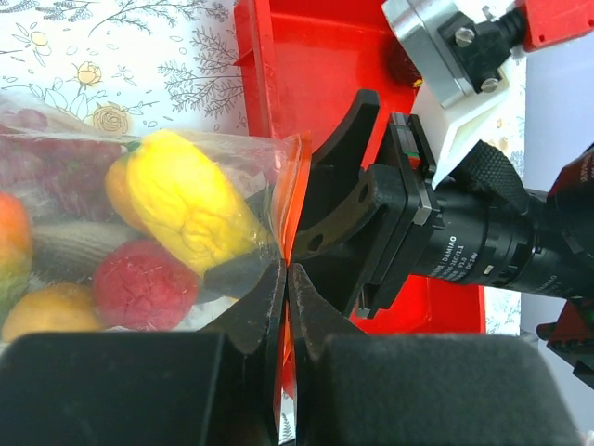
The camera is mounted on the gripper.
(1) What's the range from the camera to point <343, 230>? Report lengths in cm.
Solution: 15.0 centimeters
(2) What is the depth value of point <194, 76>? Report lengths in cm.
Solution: 33.5 centimeters
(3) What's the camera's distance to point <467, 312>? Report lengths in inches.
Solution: 19.0 inches
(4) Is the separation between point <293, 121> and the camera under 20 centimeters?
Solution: No
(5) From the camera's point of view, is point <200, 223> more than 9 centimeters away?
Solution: Yes
